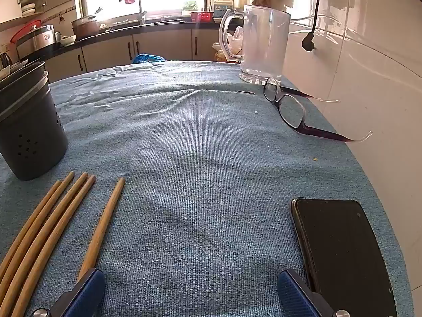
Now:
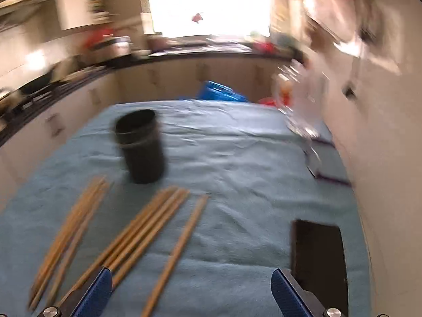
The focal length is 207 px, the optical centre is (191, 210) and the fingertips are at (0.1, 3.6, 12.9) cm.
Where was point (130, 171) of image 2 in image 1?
[8, 163]
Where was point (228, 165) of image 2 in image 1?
[159, 126]
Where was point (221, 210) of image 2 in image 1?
[150, 201]
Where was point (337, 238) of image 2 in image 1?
[362, 220]
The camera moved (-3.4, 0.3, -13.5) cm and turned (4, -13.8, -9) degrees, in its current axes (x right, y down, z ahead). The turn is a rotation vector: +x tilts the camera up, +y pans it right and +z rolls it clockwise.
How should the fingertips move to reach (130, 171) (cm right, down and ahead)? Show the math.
Match in image 1: (8, 163)
Lens distortion: too large to triangulate
Depth: about 31.8 cm
Right of the camera: about -9.8 cm
Down from the camera: about -6.2 cm
From the fingertips = (right, down, depth) - fingertips = (-9.8, -6.2, 31.8) - (0.1, 3.6, 12.9) = (-9.9, -9.8, 18.9) cm
Between the fingers? no
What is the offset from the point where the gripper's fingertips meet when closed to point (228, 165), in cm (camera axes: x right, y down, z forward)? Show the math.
Match in image 1: (159, 126)
Lens distortion: too large to triangulate
Depth: about 34.1 cm
Right of the camera: about 6.2 cm
Down from the camera: about -7.7 cm
From the fingertips = (right, down, depth) - fingertips = (6.2, -7.7, 34.1) - (0.1, 3.6, 12.9) = (6.1, -11.3, 21.2) cm
Between the fingers? no
